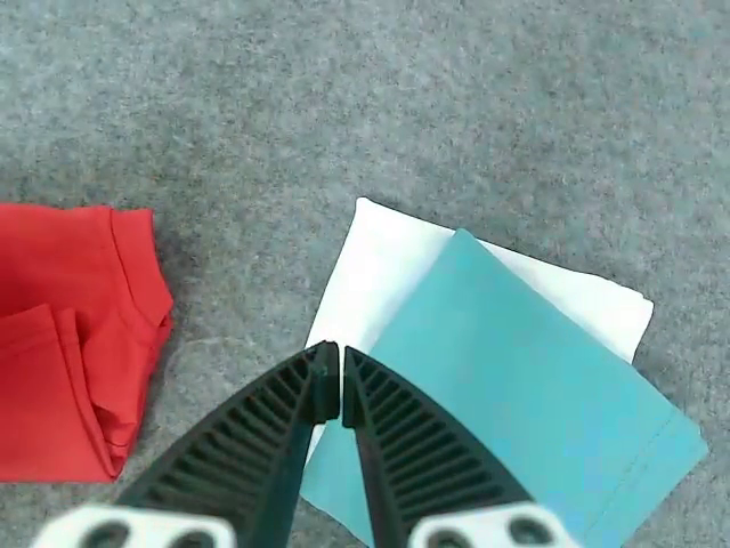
Say the depth of point (603, 260). Tell me briefly. Answer: Point (603, 260) sits about 0.30 m away.
what depth is point (542, 146) at
Tell me briefly. Answer: I'd say 0.30 m.
I'd like the distance from the camera to point (398, 160). Tell me briefly. Answer: The camera is 0.29 m from point (398, 160).
Distance of point (400, 432) from the lens? Tell me briefly. Answer: Roughly 0.10 m.
How far is point (623, 359) from point (398, 160)? Tell me briefly. Answer: Somewhere around 0.16 m.
please estimate depth for point (623, 359)
Tell me briefly. Answer: About 0.29 m from the camera.
Determine the distance from point (603, 260) to point (542, 146). Tell me briefly. Answer: Around 0.07 m, point to point.
Say the depth of point (712, 282). Tell me briefly. Answer: I'd say 0.31 m.
